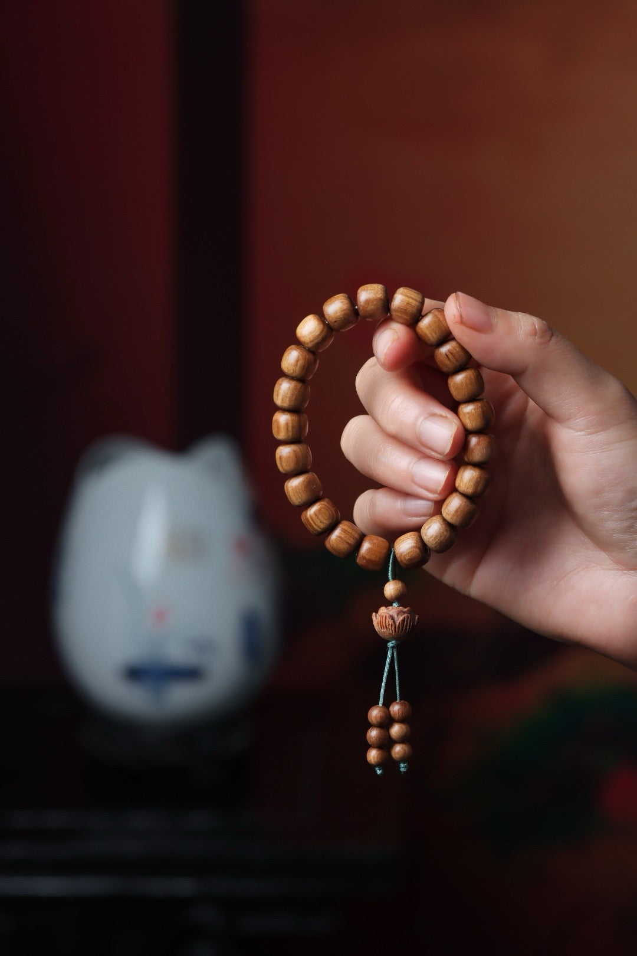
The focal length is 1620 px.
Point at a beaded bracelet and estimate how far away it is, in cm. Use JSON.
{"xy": [348, 533], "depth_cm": 45.1}
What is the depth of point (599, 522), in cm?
51.1
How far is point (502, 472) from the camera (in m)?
0.538
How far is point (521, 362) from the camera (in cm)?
45.5
